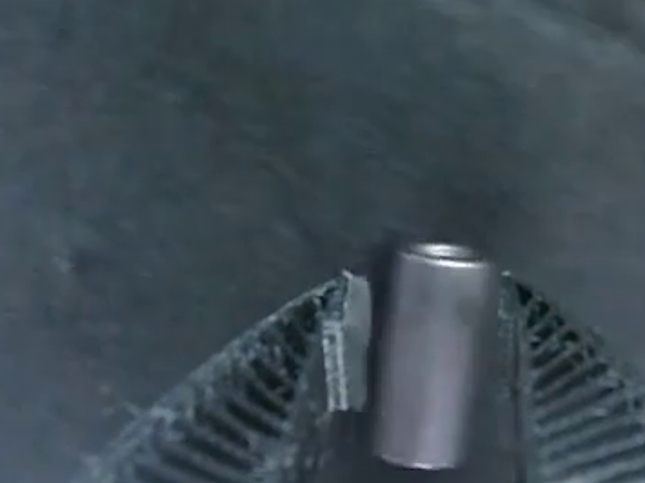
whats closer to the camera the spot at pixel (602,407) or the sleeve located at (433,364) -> Pretty sure it's the spot at pixel (602,407).
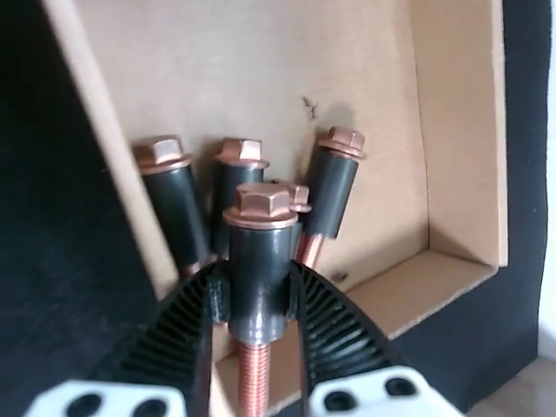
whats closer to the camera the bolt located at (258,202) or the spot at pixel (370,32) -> Pretty sure it's the bolt located at (258,202).
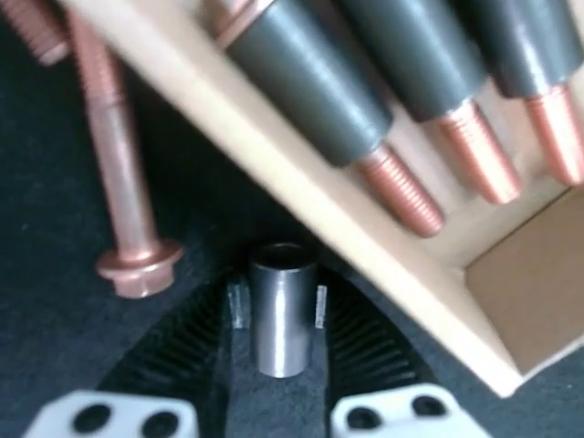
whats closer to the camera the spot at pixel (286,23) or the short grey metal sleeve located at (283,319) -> Pretty sure it's the spot at pixel (286,23).
